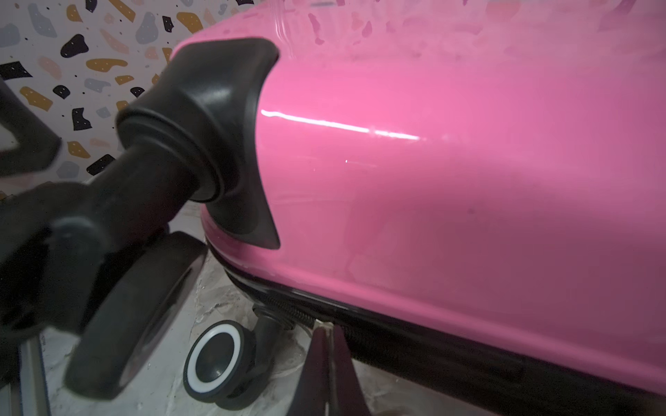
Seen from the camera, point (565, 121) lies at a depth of 58mm.
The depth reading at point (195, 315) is 263mm.
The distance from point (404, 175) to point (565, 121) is 40mm.
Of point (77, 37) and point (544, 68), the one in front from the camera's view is point (544, 68).
